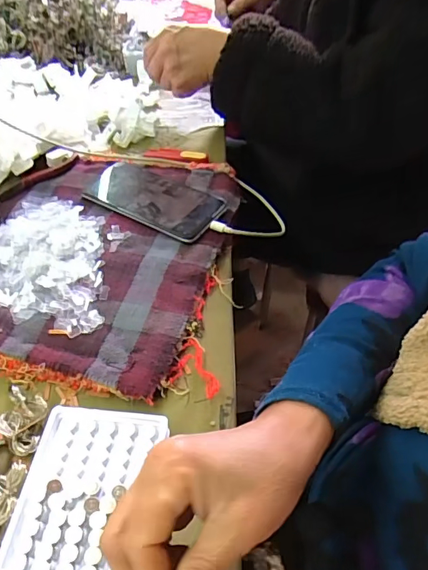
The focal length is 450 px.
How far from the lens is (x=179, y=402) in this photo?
368mm

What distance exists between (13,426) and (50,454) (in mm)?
56

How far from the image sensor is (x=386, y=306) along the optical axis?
339mm

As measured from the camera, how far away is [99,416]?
1.111 feet

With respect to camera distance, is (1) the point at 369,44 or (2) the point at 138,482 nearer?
(2) the point at 138,482

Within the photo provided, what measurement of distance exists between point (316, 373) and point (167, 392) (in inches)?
5.72

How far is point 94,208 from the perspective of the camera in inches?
21.18

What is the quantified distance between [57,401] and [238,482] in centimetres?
22.8

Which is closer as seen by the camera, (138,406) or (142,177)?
(138,406)

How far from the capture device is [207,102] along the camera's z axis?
2.479 feet

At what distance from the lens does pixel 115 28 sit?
89.5 centimetres

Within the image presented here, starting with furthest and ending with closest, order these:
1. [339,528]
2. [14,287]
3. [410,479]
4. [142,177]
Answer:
1. [142,177]
2. [14,287]
3. [339,528]
4. [410,479]

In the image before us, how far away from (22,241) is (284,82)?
36.4 centimetres

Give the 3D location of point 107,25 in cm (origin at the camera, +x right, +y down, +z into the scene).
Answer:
(-19.0, -42.8, 88.6)

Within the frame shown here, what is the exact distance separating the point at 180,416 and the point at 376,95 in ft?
1.479

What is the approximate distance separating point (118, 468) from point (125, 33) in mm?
804

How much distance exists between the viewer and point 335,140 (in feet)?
2.121

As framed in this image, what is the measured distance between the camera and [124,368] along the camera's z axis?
14.86 inches

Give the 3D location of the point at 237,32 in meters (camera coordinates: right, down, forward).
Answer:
(0.023, -0.286, 0.617)

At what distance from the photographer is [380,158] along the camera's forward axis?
0.685 metres

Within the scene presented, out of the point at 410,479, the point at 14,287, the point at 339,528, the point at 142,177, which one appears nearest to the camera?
the point at 410,479

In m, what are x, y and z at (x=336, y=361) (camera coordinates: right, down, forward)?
(0.077, 0.053, 0.290)

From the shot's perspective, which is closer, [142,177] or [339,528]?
[339,528]
